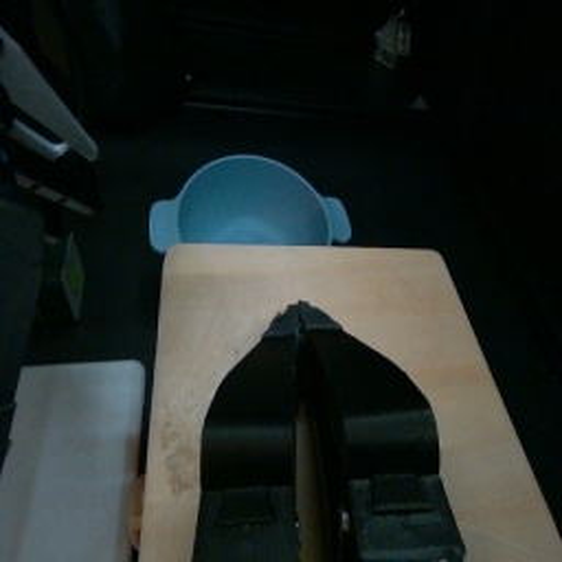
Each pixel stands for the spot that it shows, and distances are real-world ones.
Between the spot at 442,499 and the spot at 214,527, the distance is 5 cm.
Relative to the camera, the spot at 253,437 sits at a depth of 7 cm.
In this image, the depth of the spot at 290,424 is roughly 7 cm.
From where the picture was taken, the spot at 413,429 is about 7 cm away.
